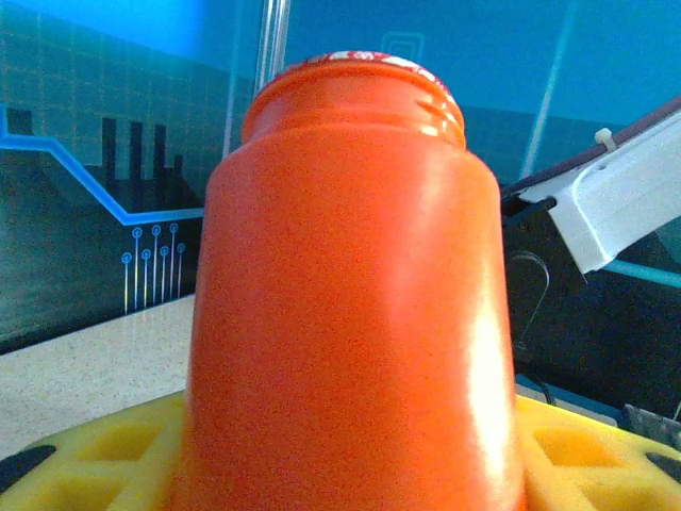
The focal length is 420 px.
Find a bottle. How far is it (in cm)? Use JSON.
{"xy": [351, 320], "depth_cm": 4.9}
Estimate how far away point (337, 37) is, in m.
0.73
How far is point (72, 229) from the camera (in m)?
0.57
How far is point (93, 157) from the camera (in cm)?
56.8
